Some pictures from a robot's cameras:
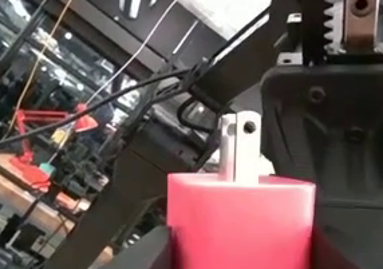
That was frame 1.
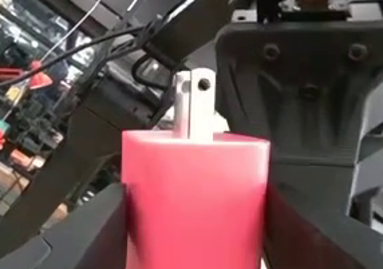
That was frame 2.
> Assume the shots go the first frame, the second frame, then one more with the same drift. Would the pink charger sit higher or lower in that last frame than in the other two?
higher
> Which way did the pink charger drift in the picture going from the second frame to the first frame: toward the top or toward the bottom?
toward the bottom
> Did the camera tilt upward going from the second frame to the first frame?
yes
